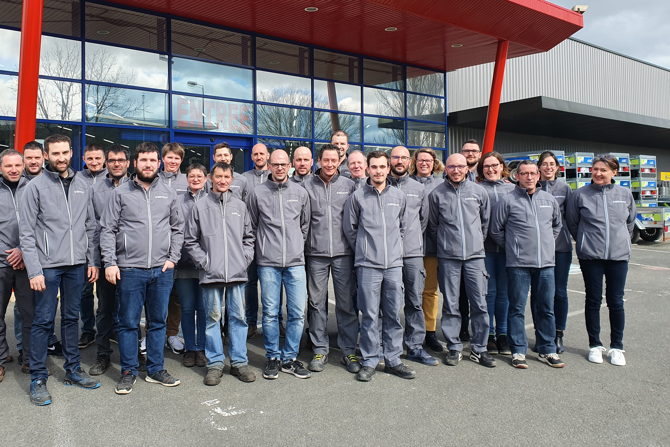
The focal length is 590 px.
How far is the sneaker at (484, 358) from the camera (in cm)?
482.1
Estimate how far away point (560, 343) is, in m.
5.025
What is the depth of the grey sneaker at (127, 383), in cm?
426.2
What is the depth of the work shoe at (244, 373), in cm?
459.2
